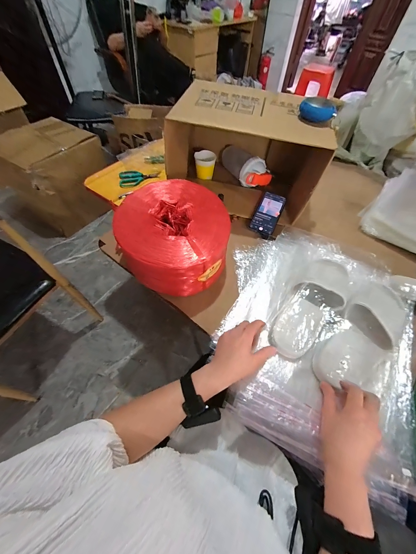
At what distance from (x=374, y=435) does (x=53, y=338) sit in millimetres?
1295

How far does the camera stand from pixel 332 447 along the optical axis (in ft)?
1.151

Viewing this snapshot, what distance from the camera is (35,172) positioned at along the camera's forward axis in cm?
119.3

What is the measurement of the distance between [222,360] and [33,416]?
1.053 meters

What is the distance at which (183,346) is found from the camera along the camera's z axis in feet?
3.956

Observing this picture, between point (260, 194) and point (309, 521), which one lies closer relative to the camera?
point (309, 521)

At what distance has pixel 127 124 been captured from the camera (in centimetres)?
136.8

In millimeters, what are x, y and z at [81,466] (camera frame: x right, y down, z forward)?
(-147, 221, 258)

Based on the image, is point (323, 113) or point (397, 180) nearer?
point (323, 113)

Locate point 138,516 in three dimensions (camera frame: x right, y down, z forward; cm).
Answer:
(-6.6, 22.6, 20.8)

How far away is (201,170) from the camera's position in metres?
0.763

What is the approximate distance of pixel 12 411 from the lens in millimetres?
956

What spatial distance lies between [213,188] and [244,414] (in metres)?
0.638

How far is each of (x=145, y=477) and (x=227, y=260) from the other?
0.456 m

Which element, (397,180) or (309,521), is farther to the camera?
(397,180)

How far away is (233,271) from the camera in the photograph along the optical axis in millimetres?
586

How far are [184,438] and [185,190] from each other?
1.851ft

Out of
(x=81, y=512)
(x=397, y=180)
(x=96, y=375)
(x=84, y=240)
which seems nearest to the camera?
(x=81, y=512)

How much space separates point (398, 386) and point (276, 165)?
0.720m

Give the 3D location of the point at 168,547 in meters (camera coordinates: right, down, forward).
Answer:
(-0.036, 0.249, 0.205)

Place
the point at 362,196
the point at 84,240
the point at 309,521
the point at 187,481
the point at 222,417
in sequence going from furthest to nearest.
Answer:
the point at 84,240, the point at 362,196, the point at 222,417, the point at 309,521, the point at 187,481

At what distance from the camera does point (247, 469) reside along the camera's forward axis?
44.6 cm

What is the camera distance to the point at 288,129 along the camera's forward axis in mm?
554
